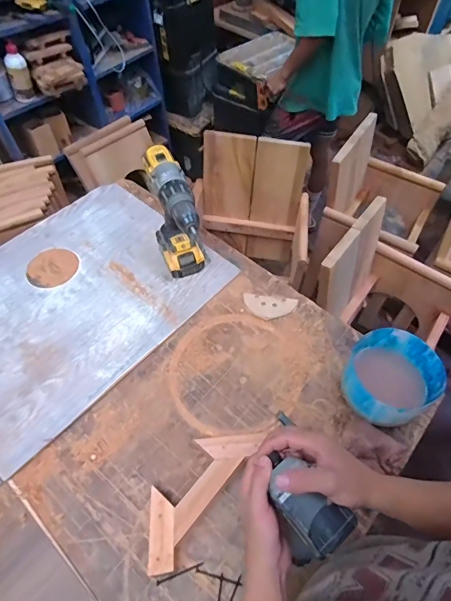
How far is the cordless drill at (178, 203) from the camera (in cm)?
76.9
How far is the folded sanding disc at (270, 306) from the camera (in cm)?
82.5
